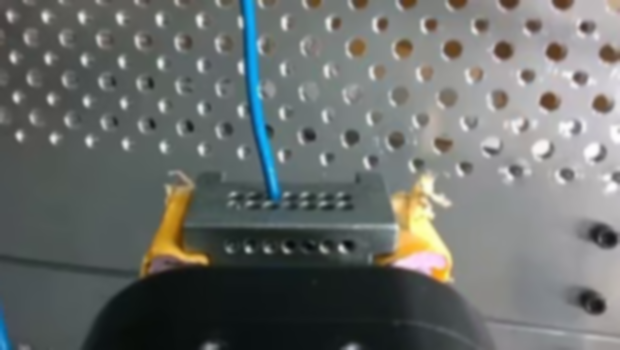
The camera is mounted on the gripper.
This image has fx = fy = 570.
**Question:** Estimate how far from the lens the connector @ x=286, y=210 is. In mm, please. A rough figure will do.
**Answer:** Around 118 mm

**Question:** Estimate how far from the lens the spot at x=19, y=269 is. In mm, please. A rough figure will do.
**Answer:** Around 307 mm

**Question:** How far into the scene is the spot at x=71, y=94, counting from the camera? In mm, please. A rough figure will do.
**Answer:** Around 279 mm

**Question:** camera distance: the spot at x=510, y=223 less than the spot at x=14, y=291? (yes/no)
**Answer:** Yes

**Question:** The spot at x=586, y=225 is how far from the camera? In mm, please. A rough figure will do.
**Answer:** Around 244 mm

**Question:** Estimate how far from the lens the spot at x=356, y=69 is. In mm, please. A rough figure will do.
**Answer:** Around 249 mm

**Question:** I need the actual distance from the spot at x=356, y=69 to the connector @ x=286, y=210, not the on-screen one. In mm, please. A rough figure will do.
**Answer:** Around 144 mm

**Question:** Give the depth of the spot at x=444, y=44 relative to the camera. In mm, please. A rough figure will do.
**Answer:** Around 240 mm

